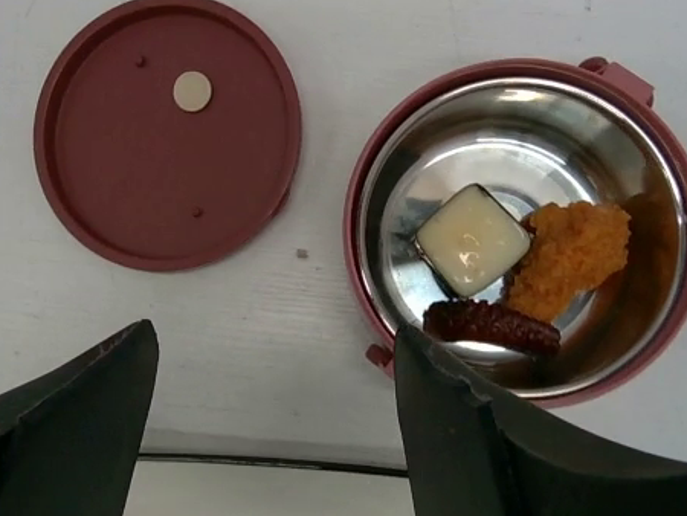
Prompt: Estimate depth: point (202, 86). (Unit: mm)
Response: 312mm or so.

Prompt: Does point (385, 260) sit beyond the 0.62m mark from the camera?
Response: no

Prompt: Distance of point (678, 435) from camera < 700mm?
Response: yes

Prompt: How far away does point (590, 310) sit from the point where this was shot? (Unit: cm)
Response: Approximately 29.4cm.

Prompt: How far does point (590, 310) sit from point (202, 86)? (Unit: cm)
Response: That's roughly 22.5cm.

